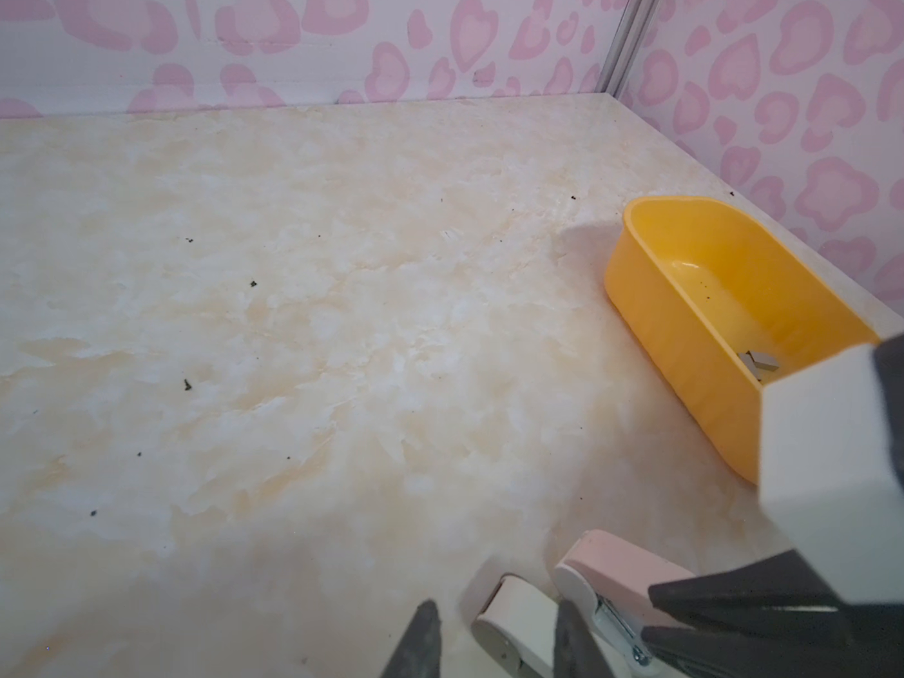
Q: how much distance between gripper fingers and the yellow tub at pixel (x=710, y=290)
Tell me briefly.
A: Around 418 mm, I'd say.
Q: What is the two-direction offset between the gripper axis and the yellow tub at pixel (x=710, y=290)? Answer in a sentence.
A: Go 220 mm right and 32 mm down.
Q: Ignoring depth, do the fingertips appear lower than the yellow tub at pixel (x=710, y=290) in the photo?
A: Yes.
